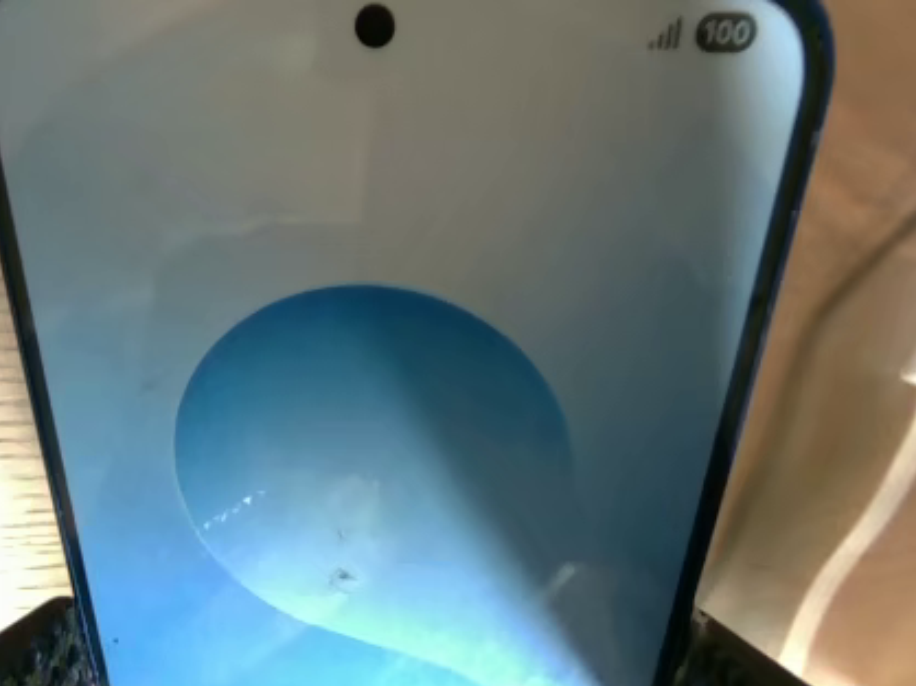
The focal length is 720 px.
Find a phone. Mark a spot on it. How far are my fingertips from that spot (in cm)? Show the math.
Where the fingertips would meet: at (380, 647), depth ≈ 9.5 cm
Phone: at (397, 222), depth ≈ 6.6 cm
Ahead = object depth - fingertip depth = 6.6 - 9.5 = -2.9 cm
Right of the fingertips ≈ 0.2 cm
Down from the fingertips ≈ -5.0 cm
Total distance = √(ahead² + right² + down²) = √((-2.9)² + 0.2² + (-5.0)²) = 5.8 cm
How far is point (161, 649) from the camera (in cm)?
8.6
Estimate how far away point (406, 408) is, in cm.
7.3
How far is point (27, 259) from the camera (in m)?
0.068
